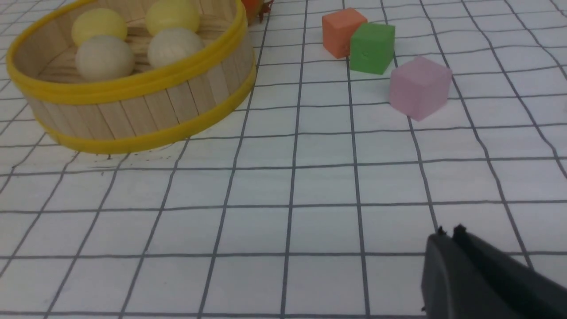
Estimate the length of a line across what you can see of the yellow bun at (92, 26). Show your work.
True size ≈ 5.4 cm
Endpoints: (71, 29), (125, 22)
Apparent size = √((125 − 71)² + (29 − 22)²) = 54 px
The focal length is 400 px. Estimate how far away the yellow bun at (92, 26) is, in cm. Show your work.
Depth = focal length × true size ÷ apparent size = 400 × 5.4 ÷ 54 = 40.0 cm
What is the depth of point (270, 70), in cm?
42.6
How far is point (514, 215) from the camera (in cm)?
26.2
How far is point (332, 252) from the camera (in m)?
0.254
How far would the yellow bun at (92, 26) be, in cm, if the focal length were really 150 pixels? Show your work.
Depth = focal length × true size ÷ apparent size = 150 × 5.4 ÷ 54 = 15.0 cm
